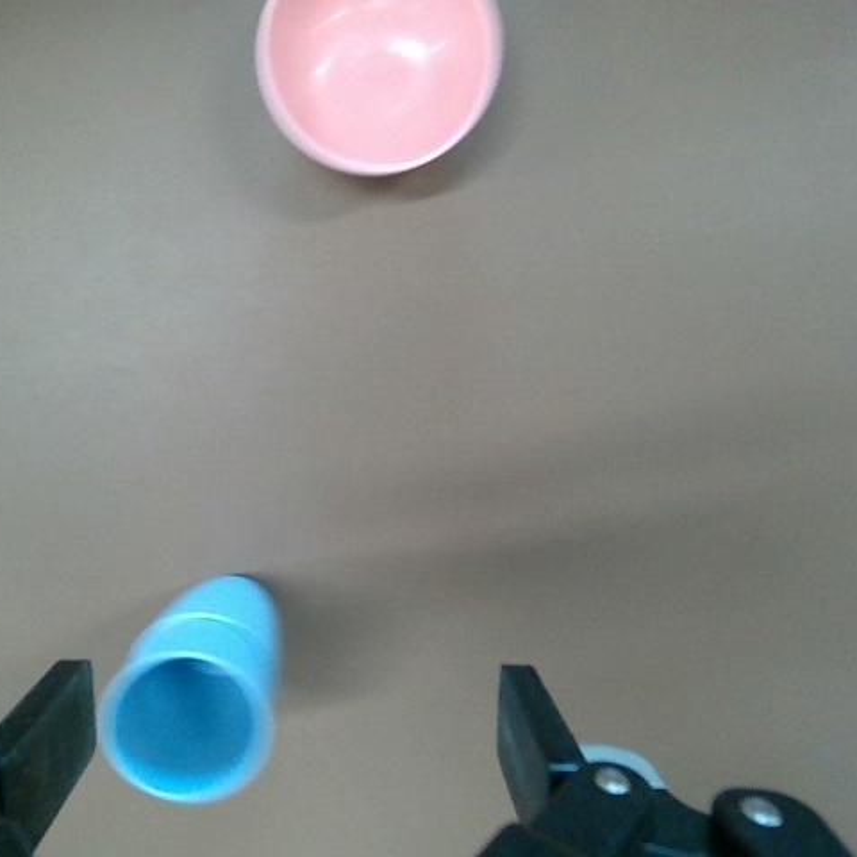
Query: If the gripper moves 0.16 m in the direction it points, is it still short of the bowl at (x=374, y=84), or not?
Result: Yes
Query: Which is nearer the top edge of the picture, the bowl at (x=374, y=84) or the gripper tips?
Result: The bowl at (x=374, y=84)
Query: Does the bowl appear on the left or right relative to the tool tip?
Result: Right
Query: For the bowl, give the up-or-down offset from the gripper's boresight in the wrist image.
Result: Up by 0.246 m
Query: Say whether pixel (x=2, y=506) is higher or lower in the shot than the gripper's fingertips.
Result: Higher
